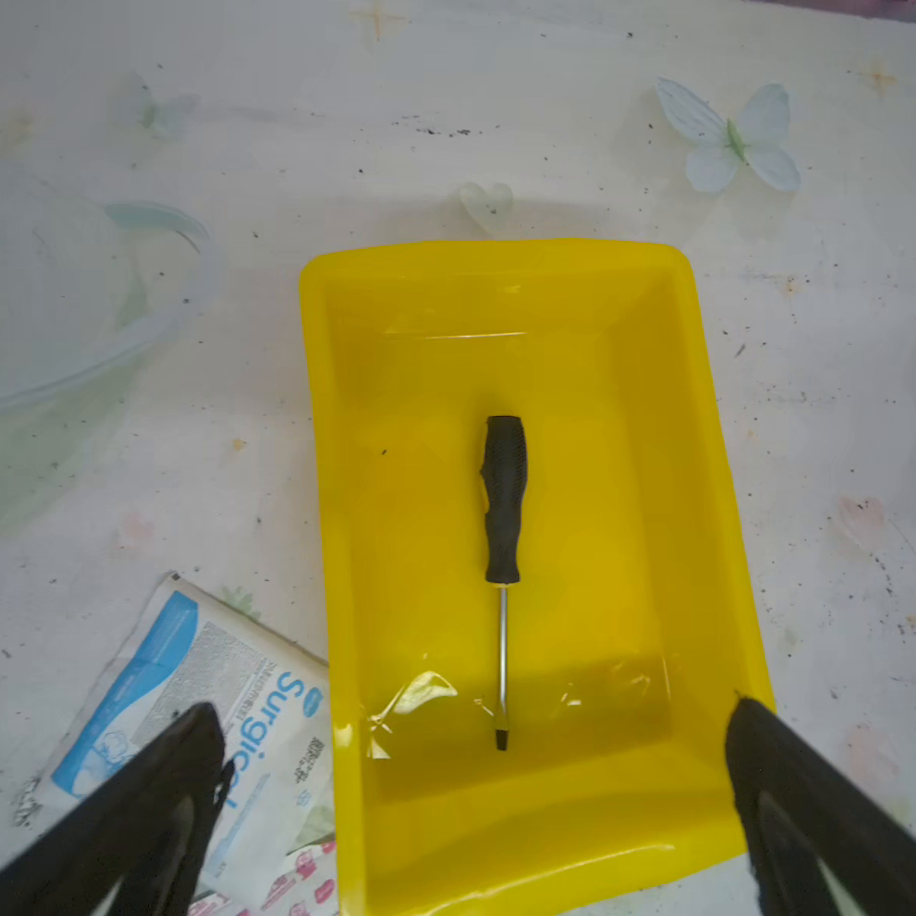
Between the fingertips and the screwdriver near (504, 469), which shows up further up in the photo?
The screwdriver near (504, 469) is further up in the photo.

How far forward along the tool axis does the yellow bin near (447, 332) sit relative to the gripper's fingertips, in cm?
I'd say 21.9 centimetres.

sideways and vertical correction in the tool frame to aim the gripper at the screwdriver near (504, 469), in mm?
It's 14 millimetres to the right and 40 millimetres down in the gripper's frame.

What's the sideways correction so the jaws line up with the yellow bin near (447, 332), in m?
0.015 metres to the left, more or less.

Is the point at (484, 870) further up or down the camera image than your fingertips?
In the camera image, the point at (484, 870) appears further down.

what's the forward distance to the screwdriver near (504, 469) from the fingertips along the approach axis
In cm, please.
About 16.7 centimetres, forward only.

